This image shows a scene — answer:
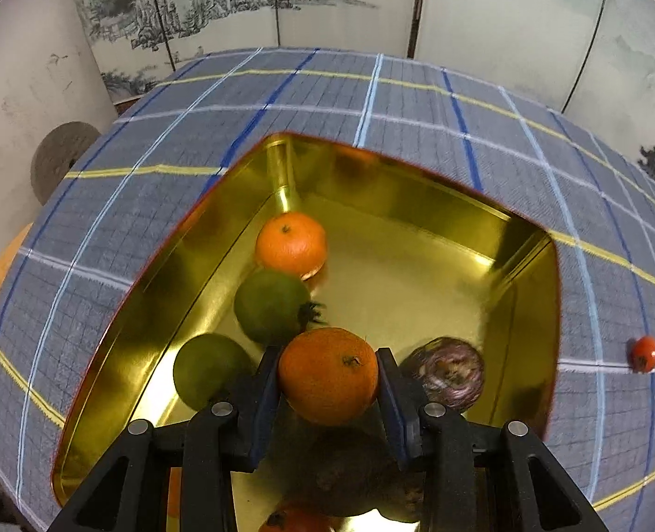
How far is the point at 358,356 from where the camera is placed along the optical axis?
9.6 cm

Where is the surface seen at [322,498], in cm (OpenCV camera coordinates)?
(-0.2, 9.1, 8.6)

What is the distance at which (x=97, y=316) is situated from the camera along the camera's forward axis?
0.15m

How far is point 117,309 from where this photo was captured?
9.7cm

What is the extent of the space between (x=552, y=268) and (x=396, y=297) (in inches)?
3.57

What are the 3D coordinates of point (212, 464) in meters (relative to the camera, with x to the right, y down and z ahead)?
(-0.026, 0.044, 0.049)

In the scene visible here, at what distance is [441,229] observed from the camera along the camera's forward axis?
168 millimetres

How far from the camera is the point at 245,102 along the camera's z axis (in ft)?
0.92

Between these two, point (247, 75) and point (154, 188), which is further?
point (247, 75)

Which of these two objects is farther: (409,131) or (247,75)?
(247,75)

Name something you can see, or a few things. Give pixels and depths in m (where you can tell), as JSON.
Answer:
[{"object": "dark brown fruit", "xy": [349, 472], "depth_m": 0.089}, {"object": "small red fruit", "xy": [644, 352]}, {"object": "folding screen", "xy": [214, 6]}, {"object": "gold tin", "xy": [531, 300], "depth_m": 0.129}, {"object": "purple streaked fruit", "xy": [449, 372], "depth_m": 0.111}, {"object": "green fruit", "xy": [209, 375], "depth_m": 0.105}]

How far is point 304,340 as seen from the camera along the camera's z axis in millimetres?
102

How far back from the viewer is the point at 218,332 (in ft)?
0.48

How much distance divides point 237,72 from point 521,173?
1.282ft

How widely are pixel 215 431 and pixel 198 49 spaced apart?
1308 mm

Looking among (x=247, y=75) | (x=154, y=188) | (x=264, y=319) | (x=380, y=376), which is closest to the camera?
(x=380, y=376)

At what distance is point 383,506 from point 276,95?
370mm

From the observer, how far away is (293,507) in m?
0.09
